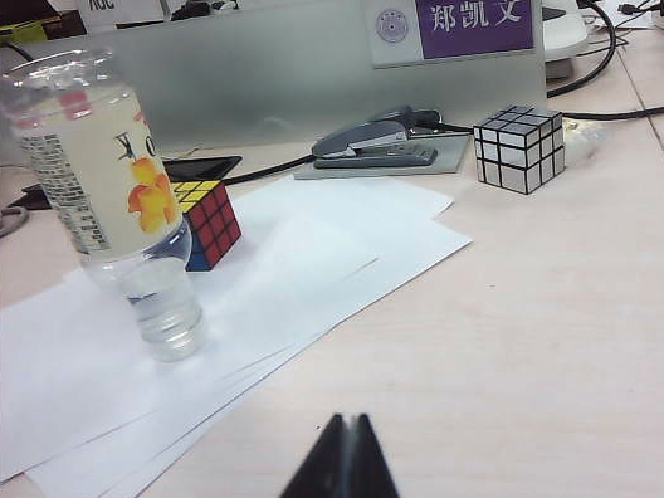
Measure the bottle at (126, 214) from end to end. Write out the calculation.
True span: about 20.1 cm
Opposite edges: (46, 58), (196, 349)
Span in pixels = sqrt((196 - 46)^2 + (349 - 58)^2) = 327 px
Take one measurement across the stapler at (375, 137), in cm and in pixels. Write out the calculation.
True span: about 5.3 cm
Opposite edges: (375, 116), (376, 167)
Span in pixels = sqrt((376 - 375)^2 + (167 - 116)^2) = 51 px
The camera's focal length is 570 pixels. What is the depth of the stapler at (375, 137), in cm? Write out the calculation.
Distance from the camera = focal length * true span / span in pixels = 570 * 5.3 / 51 = 59.2 cm
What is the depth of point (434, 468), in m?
0.280
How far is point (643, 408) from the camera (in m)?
0.290
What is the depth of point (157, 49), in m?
0.708
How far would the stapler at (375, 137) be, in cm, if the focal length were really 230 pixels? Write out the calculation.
Distance from the camera = focal length * true span / span in pixels = 230 * 5.3 / 51 = 23.9 cm
